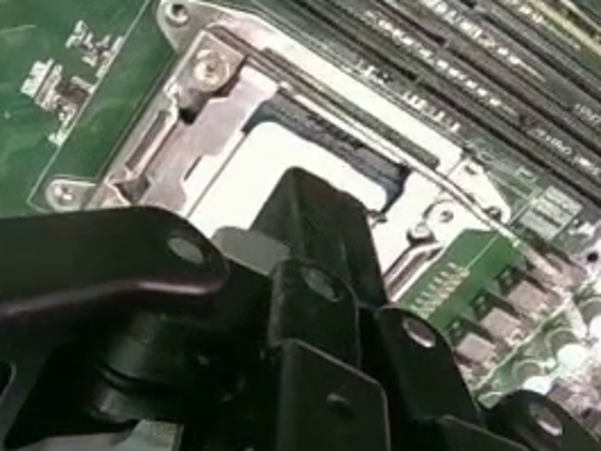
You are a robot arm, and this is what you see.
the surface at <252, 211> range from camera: 226 mm
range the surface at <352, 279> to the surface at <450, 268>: 117 mm
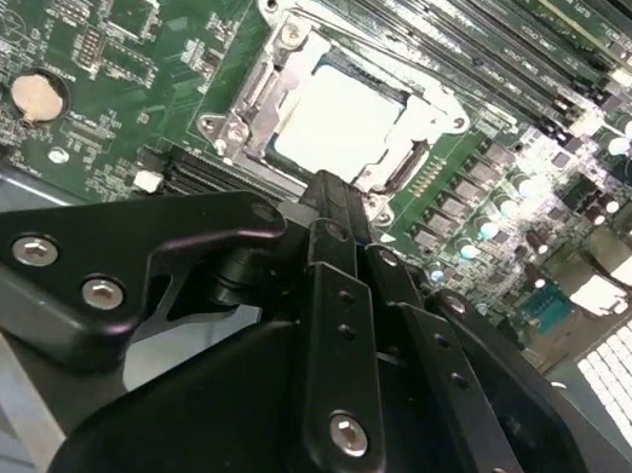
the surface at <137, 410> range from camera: 60 mm
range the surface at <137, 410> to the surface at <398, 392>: 45 mm
